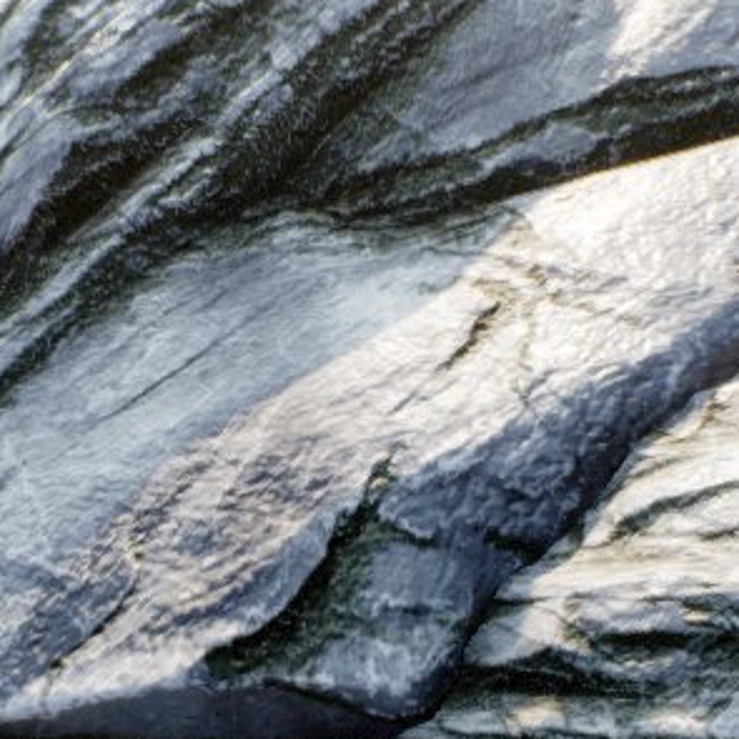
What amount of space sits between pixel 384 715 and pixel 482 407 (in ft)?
7.63

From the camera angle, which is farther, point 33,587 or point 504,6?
point 504,6

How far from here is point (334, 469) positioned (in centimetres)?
586

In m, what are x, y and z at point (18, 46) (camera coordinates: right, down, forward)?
(-4.46, -4.02, 10.25)

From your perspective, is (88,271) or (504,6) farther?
(504,6)

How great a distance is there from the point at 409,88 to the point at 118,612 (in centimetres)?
689

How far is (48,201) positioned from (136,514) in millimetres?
4403

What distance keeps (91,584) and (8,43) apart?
7.89 meters

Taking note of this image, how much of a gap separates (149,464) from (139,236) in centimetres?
328

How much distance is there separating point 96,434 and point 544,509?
13.2 feet

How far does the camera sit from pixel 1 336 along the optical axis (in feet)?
27.4

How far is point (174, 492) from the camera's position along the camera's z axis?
6.14 m

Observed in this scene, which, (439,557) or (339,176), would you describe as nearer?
(439,557)

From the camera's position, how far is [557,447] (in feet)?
19.1

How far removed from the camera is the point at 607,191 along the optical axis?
798cm

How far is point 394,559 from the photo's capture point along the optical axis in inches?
214

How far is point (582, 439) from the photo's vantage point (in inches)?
230

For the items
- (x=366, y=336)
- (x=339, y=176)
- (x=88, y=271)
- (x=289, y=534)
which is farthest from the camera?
(x=339, y=176)

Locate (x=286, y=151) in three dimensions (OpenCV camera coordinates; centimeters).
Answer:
(-100, -244, 952)

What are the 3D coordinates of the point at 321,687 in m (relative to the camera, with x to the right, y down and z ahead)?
(-0.31, 2.04, 4.91)

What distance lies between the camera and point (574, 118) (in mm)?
8809

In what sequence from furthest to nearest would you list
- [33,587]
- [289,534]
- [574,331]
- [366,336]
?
[366,336] > [574,331] > [33,587] > [289,534]

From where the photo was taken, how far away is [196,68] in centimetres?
971
